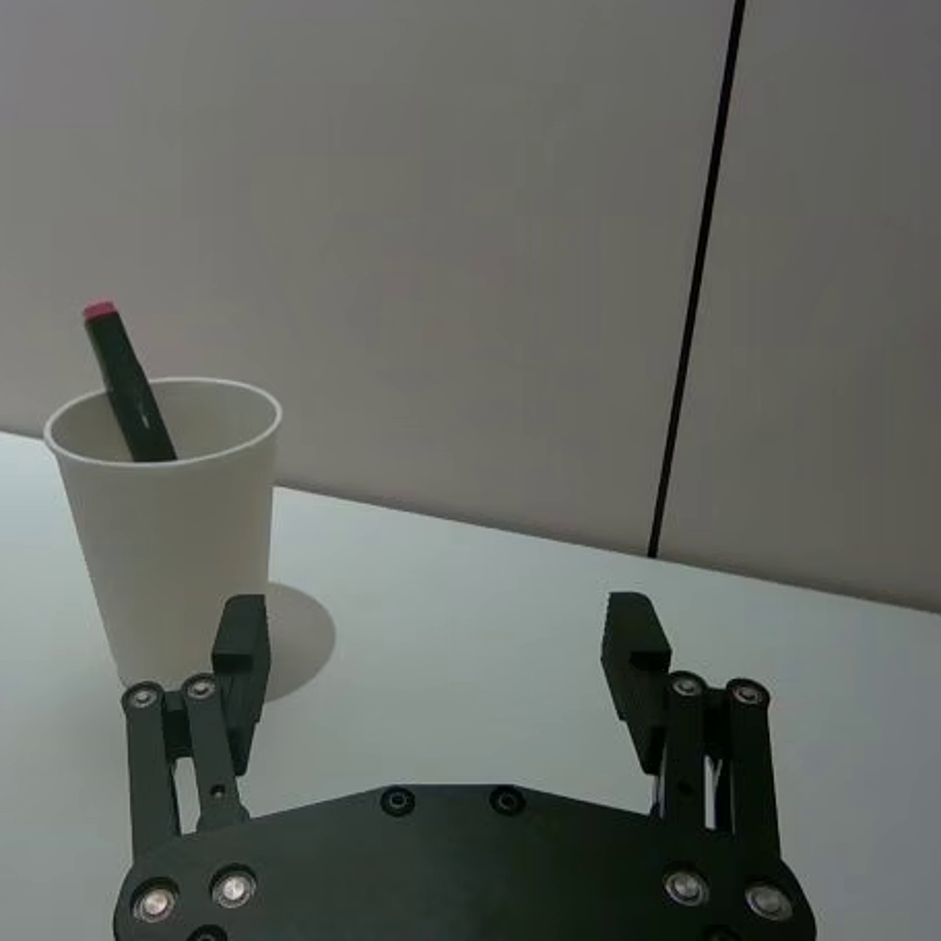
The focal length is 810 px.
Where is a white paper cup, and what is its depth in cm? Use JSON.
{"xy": [172, 533], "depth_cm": 28.4}
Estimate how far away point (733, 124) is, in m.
0.351
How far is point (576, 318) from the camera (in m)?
0.411
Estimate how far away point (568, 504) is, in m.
0.453
